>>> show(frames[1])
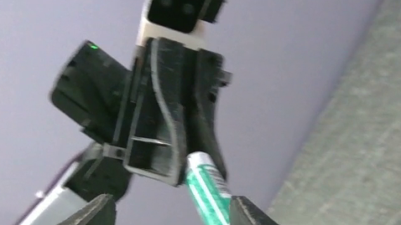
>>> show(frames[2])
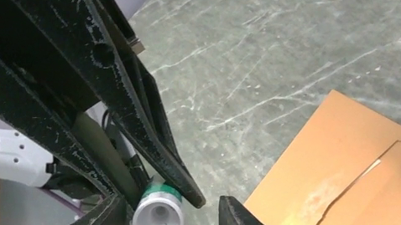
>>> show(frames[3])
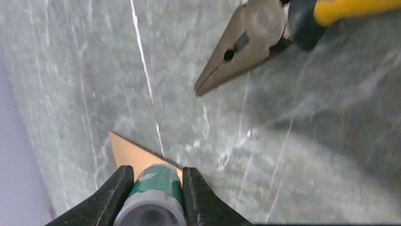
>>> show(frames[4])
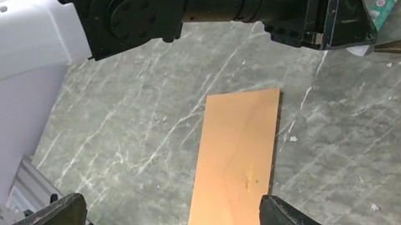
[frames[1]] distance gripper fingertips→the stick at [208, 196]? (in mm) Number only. 31
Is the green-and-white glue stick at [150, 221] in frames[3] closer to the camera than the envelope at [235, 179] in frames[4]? yes
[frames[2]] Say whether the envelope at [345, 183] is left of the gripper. no
